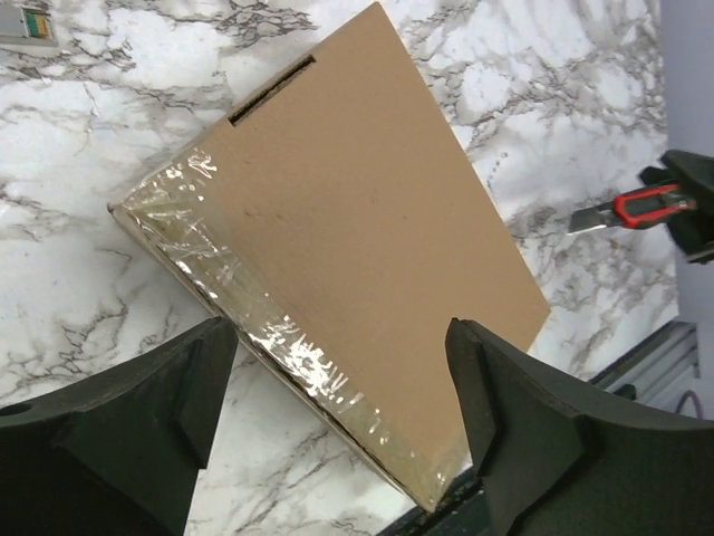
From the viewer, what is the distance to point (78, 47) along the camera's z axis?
0.716ft

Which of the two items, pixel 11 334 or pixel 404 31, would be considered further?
pixel 404 31

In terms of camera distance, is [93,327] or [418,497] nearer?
[93,327]

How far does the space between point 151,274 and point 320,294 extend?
3.80 inches

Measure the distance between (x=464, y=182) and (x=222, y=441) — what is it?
0.226m

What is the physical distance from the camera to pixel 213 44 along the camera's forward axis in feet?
0.840

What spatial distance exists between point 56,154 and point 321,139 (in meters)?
0.132

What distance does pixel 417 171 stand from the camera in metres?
0.266

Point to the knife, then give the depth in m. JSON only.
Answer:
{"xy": [642, 206], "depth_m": 0.341}

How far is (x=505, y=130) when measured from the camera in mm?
410

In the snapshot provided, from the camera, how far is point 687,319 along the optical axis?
2.214 ft

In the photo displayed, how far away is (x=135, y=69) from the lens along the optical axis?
23.3cm

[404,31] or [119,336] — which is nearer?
[119,336]

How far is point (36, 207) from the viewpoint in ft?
0.693

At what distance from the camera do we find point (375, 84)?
0.246m

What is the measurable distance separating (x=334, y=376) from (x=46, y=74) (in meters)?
0.209

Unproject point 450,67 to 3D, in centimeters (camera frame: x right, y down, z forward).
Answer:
(7.5, -17.3, 36.6)

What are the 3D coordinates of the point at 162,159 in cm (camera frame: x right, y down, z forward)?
(-11.1, -6.4, 24.2)
